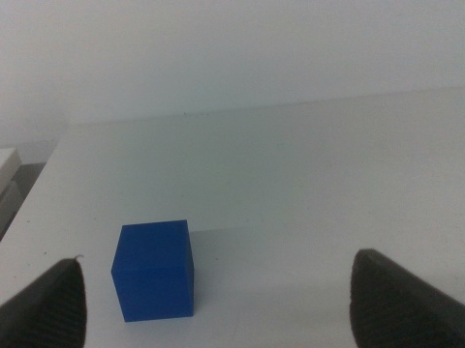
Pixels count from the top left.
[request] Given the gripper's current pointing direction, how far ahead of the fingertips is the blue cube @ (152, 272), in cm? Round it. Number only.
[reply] 15
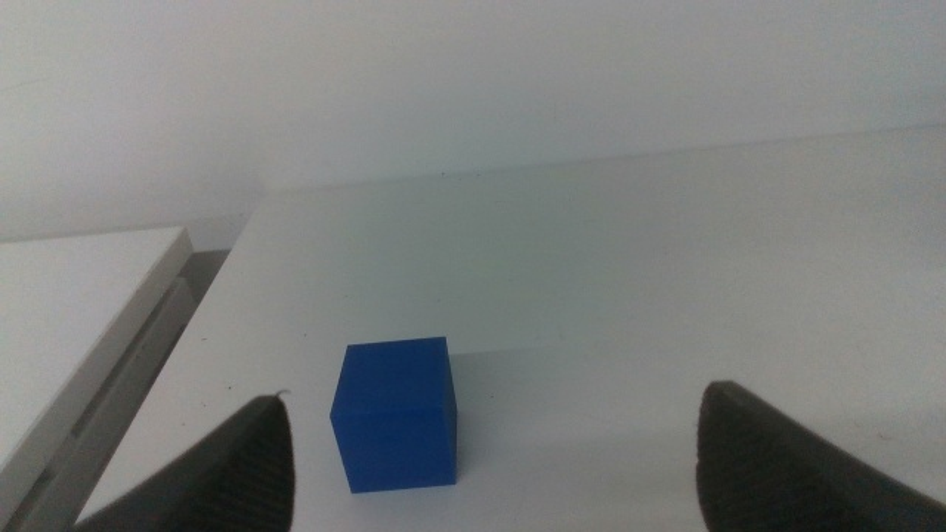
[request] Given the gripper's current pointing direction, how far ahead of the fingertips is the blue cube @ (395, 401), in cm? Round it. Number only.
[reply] 15
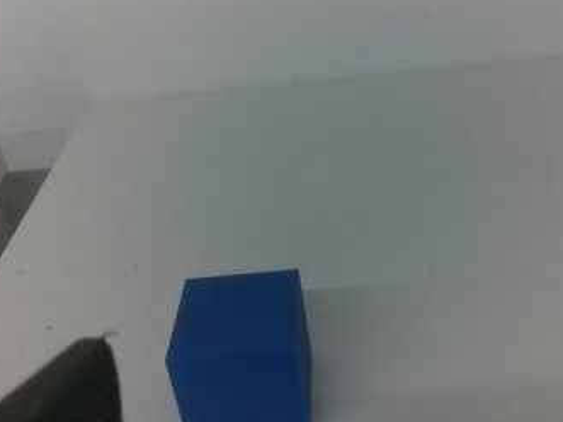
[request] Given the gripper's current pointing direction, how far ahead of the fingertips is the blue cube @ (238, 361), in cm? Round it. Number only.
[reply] 15
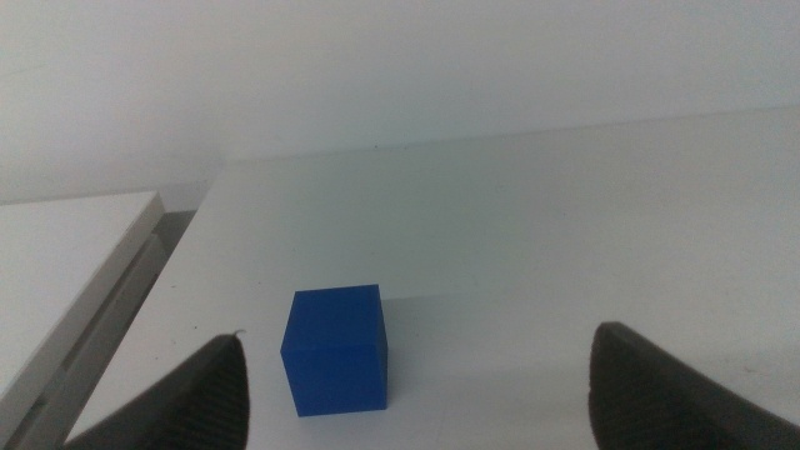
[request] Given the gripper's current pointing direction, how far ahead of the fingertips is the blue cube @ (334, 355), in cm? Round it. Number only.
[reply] 15
